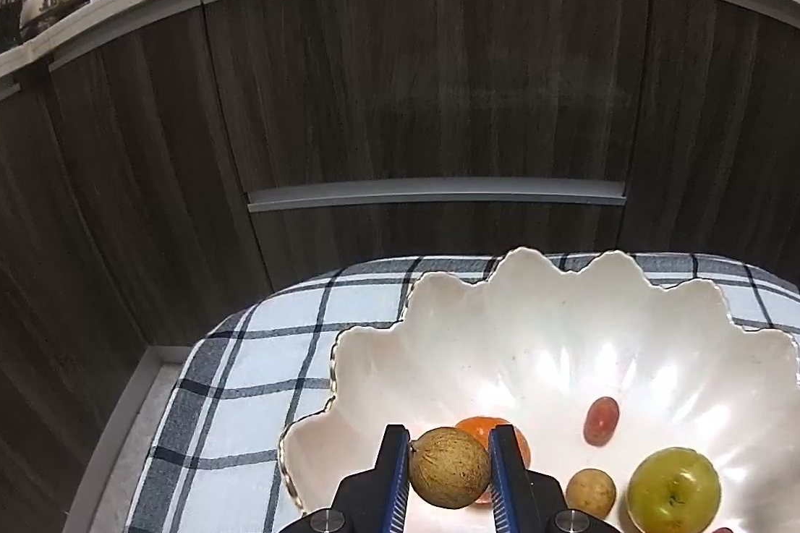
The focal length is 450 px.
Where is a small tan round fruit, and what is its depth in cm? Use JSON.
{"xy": [447, 461], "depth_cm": 10.5}
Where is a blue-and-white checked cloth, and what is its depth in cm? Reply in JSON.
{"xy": [210, 484], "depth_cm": 22.3}
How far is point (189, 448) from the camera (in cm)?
23.7
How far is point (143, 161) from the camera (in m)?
0.565
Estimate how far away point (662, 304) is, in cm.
26.0
